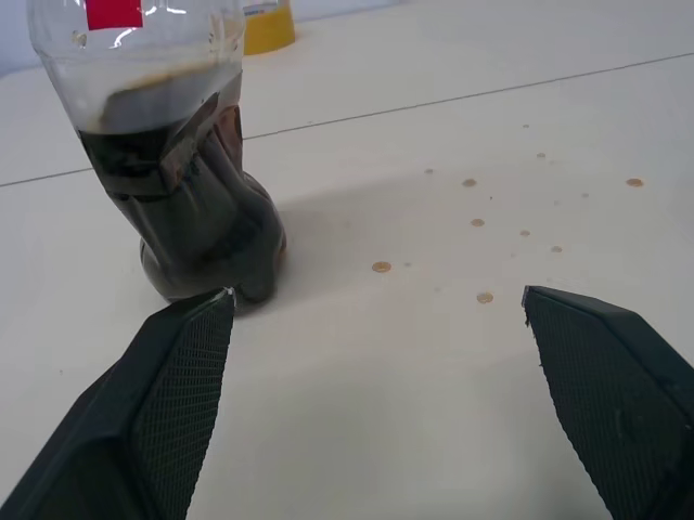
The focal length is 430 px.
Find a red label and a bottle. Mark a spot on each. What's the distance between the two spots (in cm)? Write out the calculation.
Red label: at (126, 16), depth ≈ 10.2 cm
Bottle: at (143, 70), depth ≈ 10.5 cm
Difference across the image ≈ 1.2 cm
Depth difference = 10.5 − 10.2 = 0.3 cm
Total distance = √(difference across the image² + depth difference²) = √(1.2² + 0.3²) = 1.2 cm
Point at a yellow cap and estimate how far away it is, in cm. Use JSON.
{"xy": [278, 33], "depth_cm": 45.7}
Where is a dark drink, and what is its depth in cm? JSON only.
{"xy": [208, 224], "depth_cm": 14.0}
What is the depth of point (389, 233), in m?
0.184
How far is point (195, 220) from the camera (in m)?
0.135
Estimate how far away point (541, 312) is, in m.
0.094
